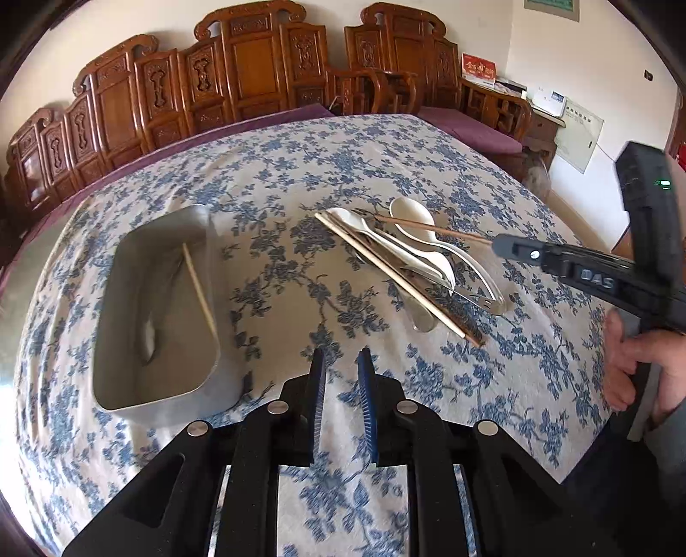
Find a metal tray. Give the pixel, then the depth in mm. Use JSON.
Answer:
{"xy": [180, 411], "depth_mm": 142}

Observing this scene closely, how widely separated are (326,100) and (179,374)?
129.5cm

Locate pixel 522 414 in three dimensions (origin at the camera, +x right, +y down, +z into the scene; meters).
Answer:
(0.151, 0.104, 0.166)

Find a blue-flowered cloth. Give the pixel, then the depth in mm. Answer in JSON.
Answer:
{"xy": [386, 163], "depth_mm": 408}

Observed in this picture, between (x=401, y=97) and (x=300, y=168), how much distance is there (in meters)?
0.673

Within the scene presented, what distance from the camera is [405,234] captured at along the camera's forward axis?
11.21 inches

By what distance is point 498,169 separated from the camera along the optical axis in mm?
438

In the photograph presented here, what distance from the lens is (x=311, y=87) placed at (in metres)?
0.968

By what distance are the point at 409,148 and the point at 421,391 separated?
455mm

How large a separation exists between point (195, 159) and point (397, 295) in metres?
0.514

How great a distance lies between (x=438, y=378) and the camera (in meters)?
0.192

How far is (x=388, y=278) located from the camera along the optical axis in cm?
25.3

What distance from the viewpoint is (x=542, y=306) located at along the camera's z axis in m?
0.232

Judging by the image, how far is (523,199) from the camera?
370 mm

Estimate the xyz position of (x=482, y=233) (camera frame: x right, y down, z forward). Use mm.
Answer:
(181, -75, 301)

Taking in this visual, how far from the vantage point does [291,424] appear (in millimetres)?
74

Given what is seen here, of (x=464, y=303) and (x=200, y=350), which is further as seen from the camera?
(x=464, y=303)

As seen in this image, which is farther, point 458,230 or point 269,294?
point 458,230

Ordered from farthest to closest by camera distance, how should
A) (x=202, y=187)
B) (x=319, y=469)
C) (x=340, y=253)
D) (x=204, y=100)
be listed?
1. (x=204, y=100)
2. (x=202, y=187)
3. (x=340, y=253)
4. (x=319, y=469)
